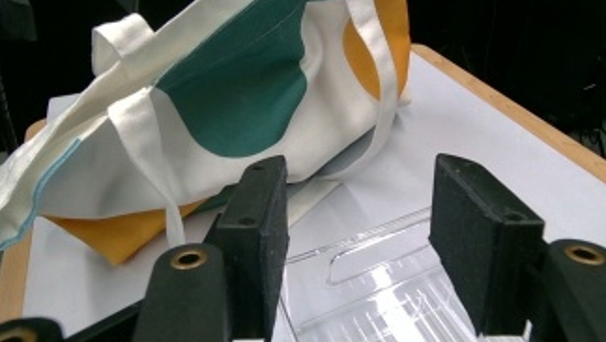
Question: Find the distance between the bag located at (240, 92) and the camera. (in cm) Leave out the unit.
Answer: 29

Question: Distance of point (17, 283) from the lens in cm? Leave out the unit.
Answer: 33

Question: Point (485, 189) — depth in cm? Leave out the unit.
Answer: 8

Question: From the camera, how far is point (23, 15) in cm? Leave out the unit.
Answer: 21

